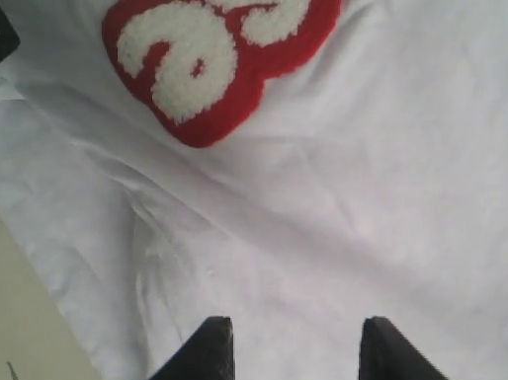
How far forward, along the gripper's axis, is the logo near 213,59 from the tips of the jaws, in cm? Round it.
9 cm

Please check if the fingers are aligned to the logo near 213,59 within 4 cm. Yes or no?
no

